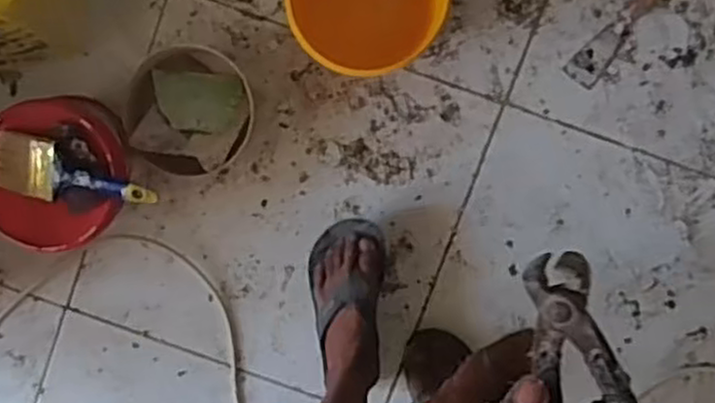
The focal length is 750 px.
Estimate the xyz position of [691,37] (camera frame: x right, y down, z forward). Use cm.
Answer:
(44.7, -22.3, 105.1)

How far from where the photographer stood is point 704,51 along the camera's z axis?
1.055 metres

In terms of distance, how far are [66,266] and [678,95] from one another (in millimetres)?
894

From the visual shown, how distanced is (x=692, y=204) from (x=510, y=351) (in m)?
0.736

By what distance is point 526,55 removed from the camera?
1.052m

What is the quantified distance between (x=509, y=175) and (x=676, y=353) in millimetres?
352

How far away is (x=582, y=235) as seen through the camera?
109.5cm

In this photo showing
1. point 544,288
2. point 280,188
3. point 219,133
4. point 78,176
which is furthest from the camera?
point 280,188

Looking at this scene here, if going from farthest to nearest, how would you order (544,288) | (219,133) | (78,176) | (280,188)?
(280,188) → (219,133) → (78,176) → (544,288)

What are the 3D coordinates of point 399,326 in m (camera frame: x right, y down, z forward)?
(0.058, 0.180, 1.098)

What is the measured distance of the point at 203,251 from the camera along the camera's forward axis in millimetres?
1076

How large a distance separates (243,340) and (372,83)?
41.7 cm

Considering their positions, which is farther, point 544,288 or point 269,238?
point 269,238

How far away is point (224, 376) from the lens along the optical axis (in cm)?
109.9

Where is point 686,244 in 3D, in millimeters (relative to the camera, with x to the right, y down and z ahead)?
(456, 59, 1099)

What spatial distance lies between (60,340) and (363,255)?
1.566 ft

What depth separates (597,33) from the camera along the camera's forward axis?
3.433 feet

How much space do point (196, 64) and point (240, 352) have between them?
16.56 inches

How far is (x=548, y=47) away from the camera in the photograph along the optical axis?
3.437 ft

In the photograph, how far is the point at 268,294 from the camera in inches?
42.96

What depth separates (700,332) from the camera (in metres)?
1.120

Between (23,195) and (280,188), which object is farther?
(280,188)

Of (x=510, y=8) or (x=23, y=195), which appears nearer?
(x=23, y=195)
